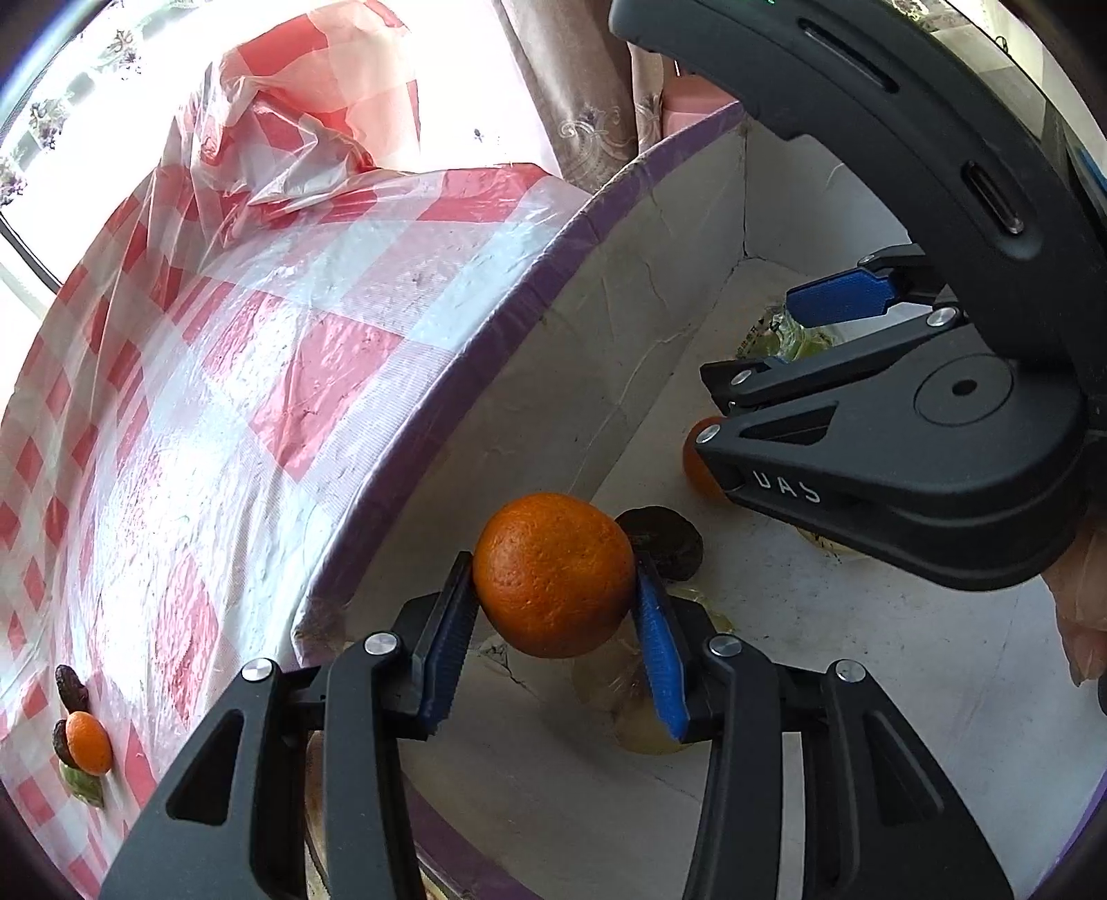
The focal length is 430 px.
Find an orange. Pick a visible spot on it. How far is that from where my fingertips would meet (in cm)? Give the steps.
Where the fingertips would meet: pixel (555, 571), depth ~ 13.1 cm
Orange: pixel (551, 561), depth ~ 9.7 cm
Forward = object depth - fingertip depth = 9.7 - 13.1 = -3.4 cm
Right of the fingertips ~ -0.1 cm
Down from the fingertips ~ -1.1 cm
Straight-line distance = sqrt(forward**2 + right**2 + down**2) = sqrt((-3.4)**2 + (-0.1)**2 + (-1.1)**2) = 3.6 cm
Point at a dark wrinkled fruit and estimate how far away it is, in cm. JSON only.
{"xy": [659, 532], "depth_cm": 16.4}
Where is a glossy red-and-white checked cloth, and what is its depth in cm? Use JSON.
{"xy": [221, 385], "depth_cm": 15.9}
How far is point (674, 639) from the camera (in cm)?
7.7
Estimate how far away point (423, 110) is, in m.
0.269
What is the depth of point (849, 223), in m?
0.176
